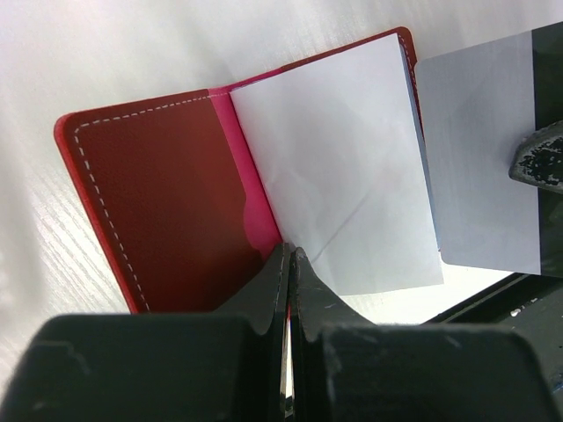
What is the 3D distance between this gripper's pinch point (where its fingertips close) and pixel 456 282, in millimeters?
97

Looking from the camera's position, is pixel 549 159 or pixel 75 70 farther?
pixel 75 70

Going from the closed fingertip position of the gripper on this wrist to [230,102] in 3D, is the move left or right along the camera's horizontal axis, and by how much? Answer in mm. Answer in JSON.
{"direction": "left", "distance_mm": 23}

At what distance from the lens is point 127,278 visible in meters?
0.083

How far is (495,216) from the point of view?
0.407 ft

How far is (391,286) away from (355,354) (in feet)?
0.389

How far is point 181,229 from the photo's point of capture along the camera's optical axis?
0.328 ft

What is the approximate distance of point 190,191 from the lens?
10.6 cm

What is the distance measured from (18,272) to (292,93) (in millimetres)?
134

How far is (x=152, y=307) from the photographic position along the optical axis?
8.8 cm

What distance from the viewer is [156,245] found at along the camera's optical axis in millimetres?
91

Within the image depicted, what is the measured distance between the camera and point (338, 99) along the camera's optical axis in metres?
0.124

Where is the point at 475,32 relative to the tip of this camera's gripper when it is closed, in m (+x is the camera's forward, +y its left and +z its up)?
(0.003, -0.084, 0.099)

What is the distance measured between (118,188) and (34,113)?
0.255 ft

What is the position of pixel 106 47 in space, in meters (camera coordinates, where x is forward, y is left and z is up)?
(0.128, 0.068, 0.062)

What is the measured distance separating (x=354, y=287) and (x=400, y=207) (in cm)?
4.1

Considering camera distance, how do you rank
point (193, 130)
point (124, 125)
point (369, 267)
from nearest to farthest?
point (124, 125)
point (193, 130)
point (369, 267)

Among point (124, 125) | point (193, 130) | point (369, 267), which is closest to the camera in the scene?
point (124, 125)

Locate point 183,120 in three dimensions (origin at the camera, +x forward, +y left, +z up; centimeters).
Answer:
(10.8, 3.2, 2.9)

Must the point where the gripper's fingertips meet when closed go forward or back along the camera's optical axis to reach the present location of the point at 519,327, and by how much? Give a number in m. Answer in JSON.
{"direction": "forward", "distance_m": 0.045}

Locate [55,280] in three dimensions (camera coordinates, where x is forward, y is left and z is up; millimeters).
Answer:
(144, 98, -29)

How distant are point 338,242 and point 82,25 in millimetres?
128

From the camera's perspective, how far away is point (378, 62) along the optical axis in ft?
0.386

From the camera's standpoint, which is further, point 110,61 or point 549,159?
point 110,61

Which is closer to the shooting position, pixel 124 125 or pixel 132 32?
pixel 124 125

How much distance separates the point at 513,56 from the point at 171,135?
108 mm

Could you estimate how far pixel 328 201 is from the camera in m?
0.139
